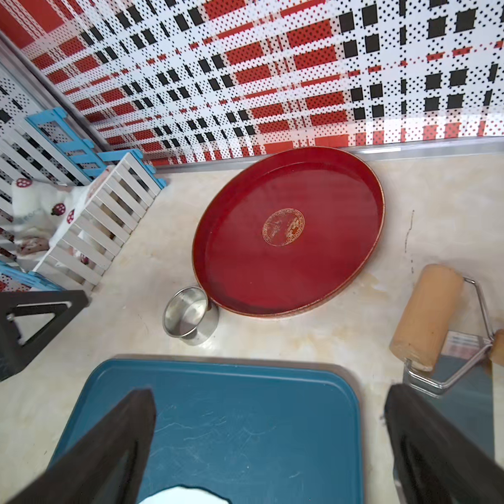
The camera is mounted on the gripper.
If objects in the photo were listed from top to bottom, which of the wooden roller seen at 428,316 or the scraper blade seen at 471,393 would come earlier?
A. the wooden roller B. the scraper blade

A

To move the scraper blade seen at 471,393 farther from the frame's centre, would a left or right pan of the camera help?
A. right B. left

B

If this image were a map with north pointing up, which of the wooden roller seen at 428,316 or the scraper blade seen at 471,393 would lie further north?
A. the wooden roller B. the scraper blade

A

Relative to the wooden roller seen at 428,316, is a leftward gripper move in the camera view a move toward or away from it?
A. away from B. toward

A

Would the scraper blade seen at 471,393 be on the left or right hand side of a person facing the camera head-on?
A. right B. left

B

